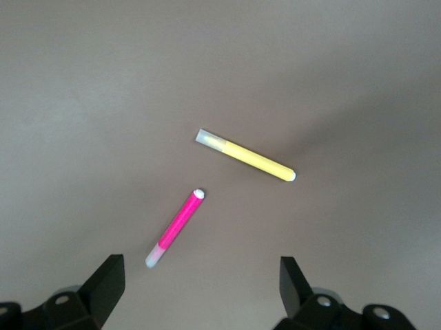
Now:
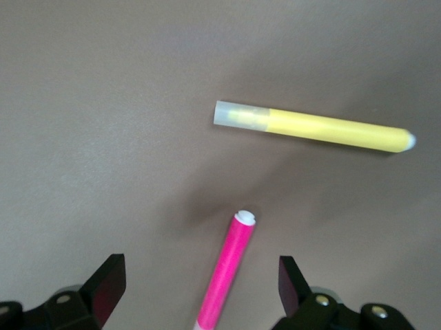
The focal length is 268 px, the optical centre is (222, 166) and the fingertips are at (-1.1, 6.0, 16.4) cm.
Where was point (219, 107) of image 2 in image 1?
[200, 133]
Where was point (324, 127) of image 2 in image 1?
[252, 158]
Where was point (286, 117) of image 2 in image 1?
[234, 148]
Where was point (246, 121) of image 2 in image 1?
[212, 144]
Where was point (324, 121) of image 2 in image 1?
[254, 155]
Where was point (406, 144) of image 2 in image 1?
[291, 177]
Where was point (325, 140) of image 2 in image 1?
[252, 165]
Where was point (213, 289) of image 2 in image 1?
[171, 227]
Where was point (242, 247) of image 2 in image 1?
[193, 209]
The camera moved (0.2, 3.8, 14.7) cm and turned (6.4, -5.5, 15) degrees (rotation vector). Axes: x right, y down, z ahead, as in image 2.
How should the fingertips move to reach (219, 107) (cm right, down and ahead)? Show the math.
In image 1: (200, 133)
Lens distortion: small
With the camera's turn undone = (200, 133) rotated by (-6.4, 5.5, -15) degrees = (222, 166)
Disparity in y = 166 - 107 = 59 px
Pixels from centre = 166 - 166 = 0 px
Depth = (focal length × move down - pixels from centre × move ahead) / disparity = (268 × 3.8 - 0 × 14.7) / 59 = (1018.4 - 0) / 59 = 1018.4 / 59 = 17.3 cm
Right of the camera = (x - centre x) × depth / focal length = (219 - 222) × 17.3 / 268 = -0.2 cm
Down from the camera = (y - centre y) × depth / focal length = (107 - 166) × 17.3 / 268 = -3.8 cm
From the fingertips = (right, down, depth) - fingertips = (-0.2, -3.8, 17.3) - (-1.1, 6.0, 16.4) = (0.9, -9.8, 0.9) cm
Between the fingers? no
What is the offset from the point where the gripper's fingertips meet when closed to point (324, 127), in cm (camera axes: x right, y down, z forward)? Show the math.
In image 1: (252, 158)
Lens distortion: small
With the camera's turn undone = (252, 158) rotated by (-6.4, 5.5, -15) degrees = (279, 177)
Disparity in y = 177 - 127 = 50 px
Pixels from centre = 177 - 166 = 11 px
Depth = (focal length × move down - pixels from centre × move ahead) / disparity = (268 × 3.8 - 11 × 14.7) / 50 = (1018.4 - 161.7) / 50 = 856.7 / 50 = 17.1 cm
Right of the camera = (x - centre x) × depth / focal length = (324 - 222) × 17.1 / 268 = 6.5 cm
Down from the camera = (y - centre y) × depth / focal length = (127 - 166) × 17.1 / 268 = -2.5 cm
From the fingertips = (right, down, depth) - fingertips = (6.5, -2.5, 17.1) - (-1.1, 6.0, 16.4) = (7.6, -8.5, 0.7) cm
Between the fingers? no
